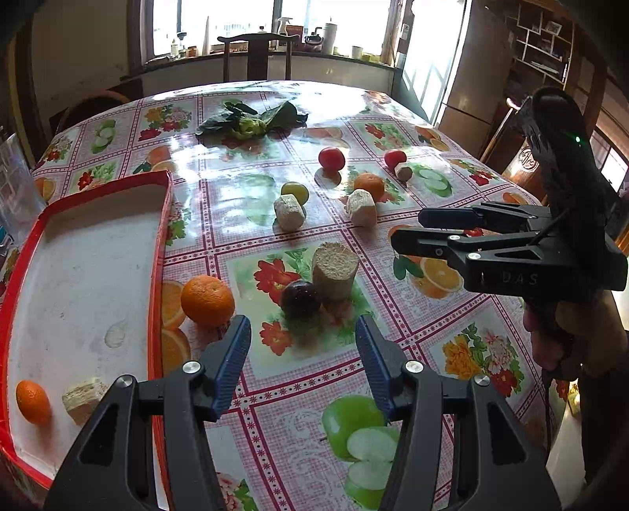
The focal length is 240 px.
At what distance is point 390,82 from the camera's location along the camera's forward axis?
138.1 cm

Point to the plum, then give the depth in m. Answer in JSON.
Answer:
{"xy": [300, 299], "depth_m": 0.153}

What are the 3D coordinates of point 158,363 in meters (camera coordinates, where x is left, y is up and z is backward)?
(0.088, -0.064, -0.118)

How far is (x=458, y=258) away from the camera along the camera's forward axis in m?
0.11

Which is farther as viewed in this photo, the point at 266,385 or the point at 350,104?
the point at 350,104

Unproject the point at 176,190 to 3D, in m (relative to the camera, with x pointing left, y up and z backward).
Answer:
(0.144, 0.078, -0.244)

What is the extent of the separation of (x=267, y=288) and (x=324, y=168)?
0.18 metres

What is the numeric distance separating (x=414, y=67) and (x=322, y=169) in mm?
1647

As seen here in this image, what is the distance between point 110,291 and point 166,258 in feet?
0.20

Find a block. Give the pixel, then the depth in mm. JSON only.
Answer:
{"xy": [334, 271], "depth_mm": 162}

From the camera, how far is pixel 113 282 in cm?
16.0

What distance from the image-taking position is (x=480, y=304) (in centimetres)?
18.5

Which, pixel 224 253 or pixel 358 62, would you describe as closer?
pixel 224 253

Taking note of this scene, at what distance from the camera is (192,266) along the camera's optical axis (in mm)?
184

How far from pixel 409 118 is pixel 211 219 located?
0.49 metres

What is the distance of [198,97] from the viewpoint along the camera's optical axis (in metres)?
0.36

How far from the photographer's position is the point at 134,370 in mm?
123

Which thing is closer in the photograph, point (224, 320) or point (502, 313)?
point (224, 320)

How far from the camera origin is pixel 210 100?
0.36 meters
